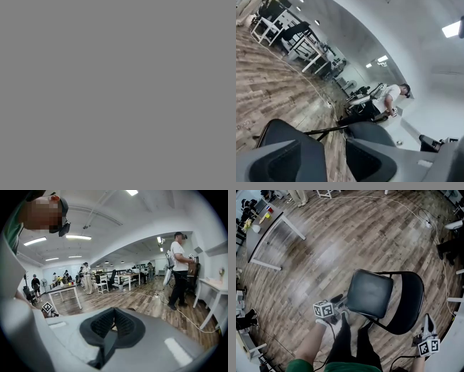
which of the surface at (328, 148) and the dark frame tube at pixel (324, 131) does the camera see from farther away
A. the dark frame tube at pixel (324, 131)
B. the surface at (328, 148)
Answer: B. the surface at (328, 148)
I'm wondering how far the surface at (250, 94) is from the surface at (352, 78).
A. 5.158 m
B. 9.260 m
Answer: A. 5.158 m
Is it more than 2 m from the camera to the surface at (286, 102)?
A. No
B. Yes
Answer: A. No
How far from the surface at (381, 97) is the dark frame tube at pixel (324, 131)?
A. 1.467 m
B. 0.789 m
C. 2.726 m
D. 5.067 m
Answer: A. 1.467 m
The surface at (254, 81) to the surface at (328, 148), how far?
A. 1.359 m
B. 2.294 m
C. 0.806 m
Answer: A. 1.359 m
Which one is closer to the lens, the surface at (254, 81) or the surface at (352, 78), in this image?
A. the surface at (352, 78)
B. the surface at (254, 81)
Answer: B. the surface at (254, 81)
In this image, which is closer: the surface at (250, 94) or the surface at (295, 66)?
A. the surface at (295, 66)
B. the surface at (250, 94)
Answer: B. the surface at (250, 94)
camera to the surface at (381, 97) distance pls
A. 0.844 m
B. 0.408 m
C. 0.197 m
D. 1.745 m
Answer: D. 1.745 m
